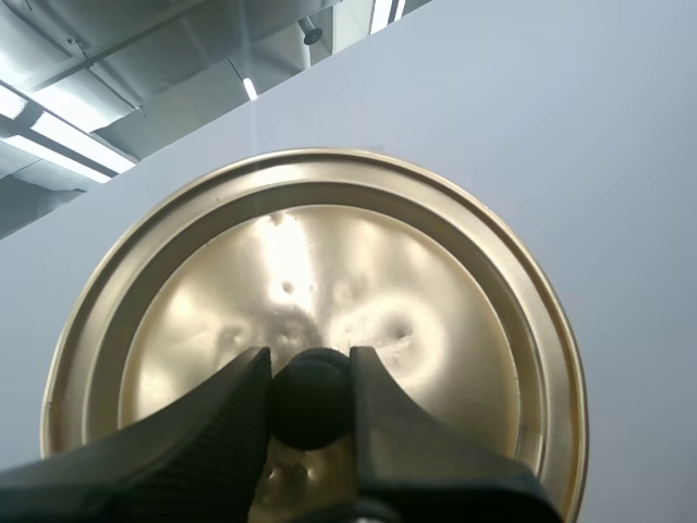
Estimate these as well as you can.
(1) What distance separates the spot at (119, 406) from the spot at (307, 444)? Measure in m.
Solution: 0.076
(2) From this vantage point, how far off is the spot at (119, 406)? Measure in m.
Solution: 0.147
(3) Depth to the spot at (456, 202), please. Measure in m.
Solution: 0.155
